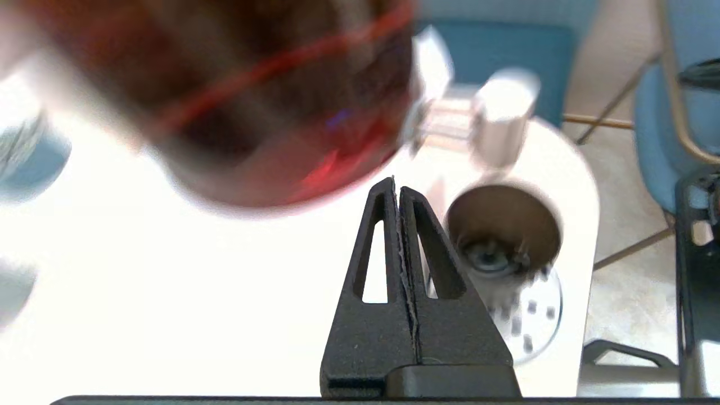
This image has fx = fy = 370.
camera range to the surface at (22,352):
47.4 centimeters
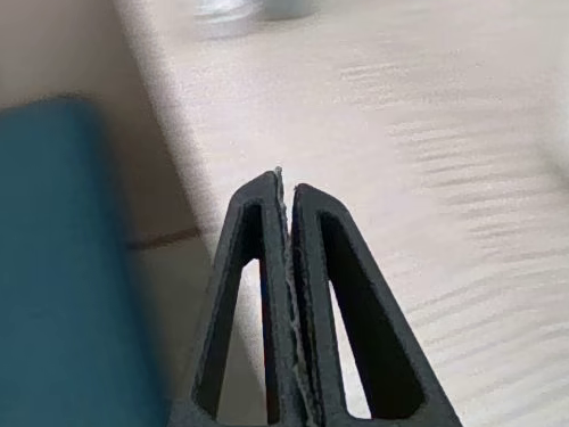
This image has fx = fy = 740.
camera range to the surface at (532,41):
82.5 centimeters
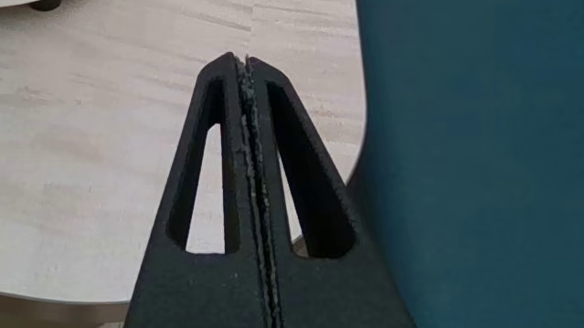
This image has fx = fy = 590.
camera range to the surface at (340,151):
31.5 centimeters
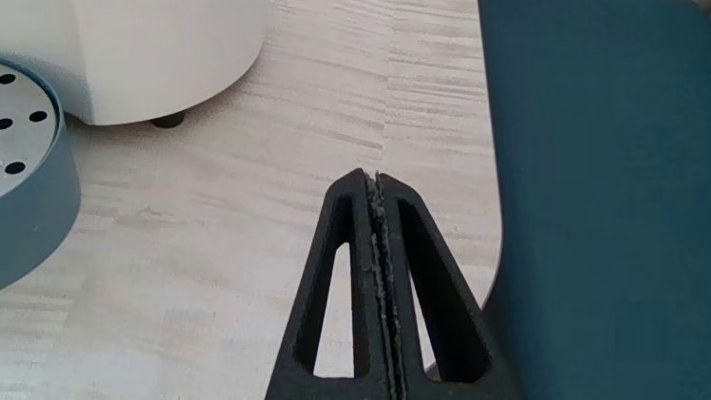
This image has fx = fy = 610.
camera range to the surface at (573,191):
79.9 centimeters
